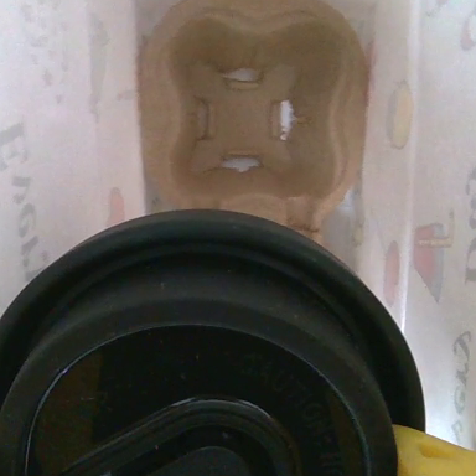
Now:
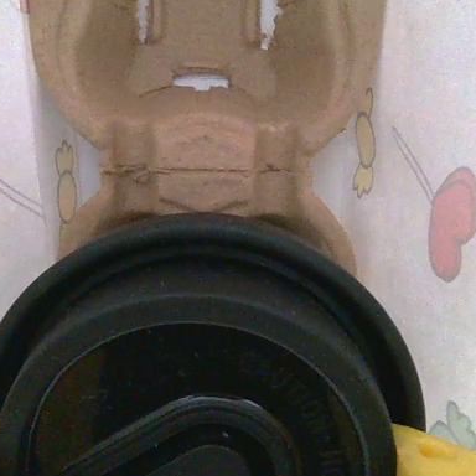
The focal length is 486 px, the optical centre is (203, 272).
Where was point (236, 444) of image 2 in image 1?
moved
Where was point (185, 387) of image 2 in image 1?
moved
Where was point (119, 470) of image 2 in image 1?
moved
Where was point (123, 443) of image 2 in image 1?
on the gripper
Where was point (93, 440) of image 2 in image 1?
on the gripper
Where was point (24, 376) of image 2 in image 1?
on the gripper
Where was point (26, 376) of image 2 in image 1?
on the gripper
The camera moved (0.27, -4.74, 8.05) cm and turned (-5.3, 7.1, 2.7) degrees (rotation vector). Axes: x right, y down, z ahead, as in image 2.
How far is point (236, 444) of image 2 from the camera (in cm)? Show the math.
Match in image 1: it moved, so can't triangulate
Depth ≈ 7.8 cm
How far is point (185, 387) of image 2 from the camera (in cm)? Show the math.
Match in image 1: it moved, so can't triangulate
Depth ≈ 7.8 cm
